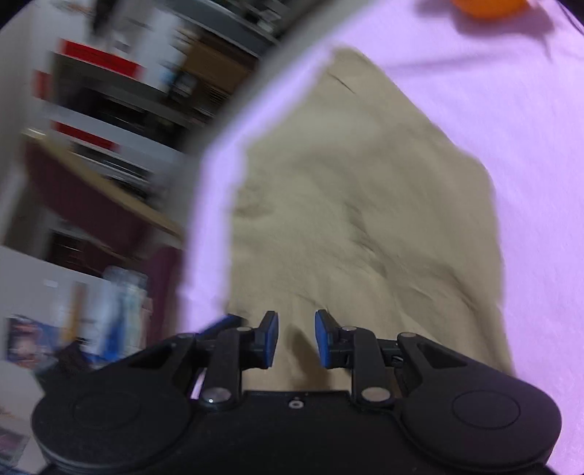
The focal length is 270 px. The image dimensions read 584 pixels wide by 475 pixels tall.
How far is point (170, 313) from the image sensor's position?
480 mm

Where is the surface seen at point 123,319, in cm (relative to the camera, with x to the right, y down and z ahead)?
(-36.7, 14.1, 47.7)

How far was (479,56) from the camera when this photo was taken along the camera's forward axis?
0.156m

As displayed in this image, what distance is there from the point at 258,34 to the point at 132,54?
131.8 centimetres

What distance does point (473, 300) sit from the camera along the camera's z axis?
0.133 meters

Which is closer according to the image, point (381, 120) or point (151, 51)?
point (381, 120)

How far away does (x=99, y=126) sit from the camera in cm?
262.6

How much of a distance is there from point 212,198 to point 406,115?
0.354 metres

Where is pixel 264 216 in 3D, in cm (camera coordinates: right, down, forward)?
(-3.8, -4.2, 31.4)

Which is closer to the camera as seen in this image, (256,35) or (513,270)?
(513,270)

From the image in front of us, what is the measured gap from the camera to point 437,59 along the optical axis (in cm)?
19.3

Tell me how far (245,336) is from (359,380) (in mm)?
47

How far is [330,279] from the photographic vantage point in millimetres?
217

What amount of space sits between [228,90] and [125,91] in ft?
6.645

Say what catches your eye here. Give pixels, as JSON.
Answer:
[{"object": "sheet", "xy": [529, 145]}]

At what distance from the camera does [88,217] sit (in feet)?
1.838

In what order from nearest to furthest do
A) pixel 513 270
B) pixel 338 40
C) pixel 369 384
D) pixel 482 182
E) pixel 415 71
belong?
pixel 369 384
pixel 513 270
pixel 482 182
pixel 415 71
pixel 338 40

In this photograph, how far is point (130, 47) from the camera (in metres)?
1.648
